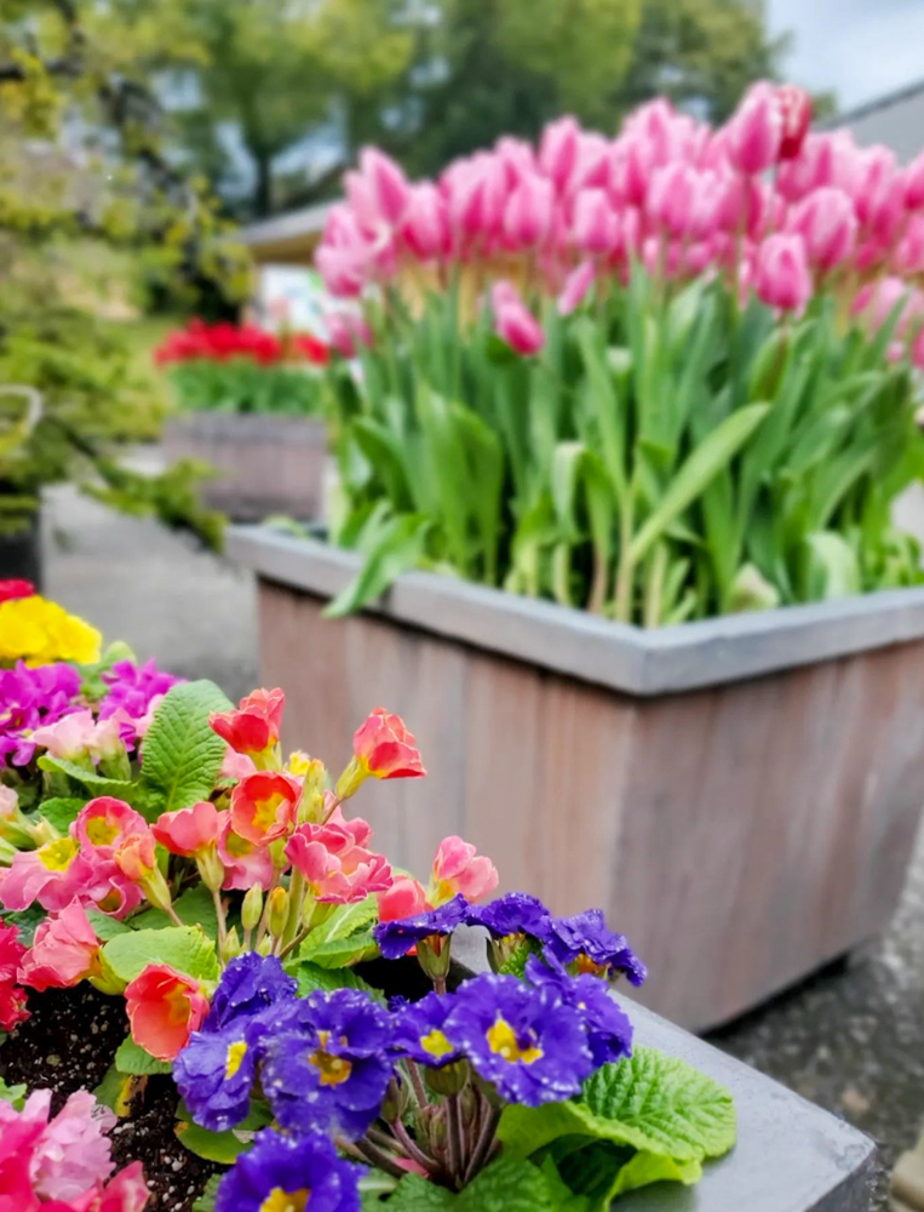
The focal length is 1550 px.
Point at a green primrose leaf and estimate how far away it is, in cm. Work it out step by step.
Position in the image: (633, 1112)
Opposite edges: (500, 1121), (733, 1104)
Size in the image = sqrt((733 - 500)**2 + (1121 - 1104)**2) = 234 px
True size ~ 9.6 cm
Distance from the camera = focal length * true size / size in the image = 1550 * 9.6 / 234 = 63.6 cm
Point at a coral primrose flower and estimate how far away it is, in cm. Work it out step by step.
Position in the image: (165, 1010)
Opposite edges: (164, 1059), (165, 964)
Size in the image = sqrt((165 - 164)**2 + (1059 - 964)**2) = 95 px
True size ~ 4.0 cm
Distance from the camera = focal length * true size / size in the image = 1550 * 4.0 / 95 = 65.3 cm
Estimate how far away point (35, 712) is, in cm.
71.9
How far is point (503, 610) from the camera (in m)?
0.868
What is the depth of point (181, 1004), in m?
0.645
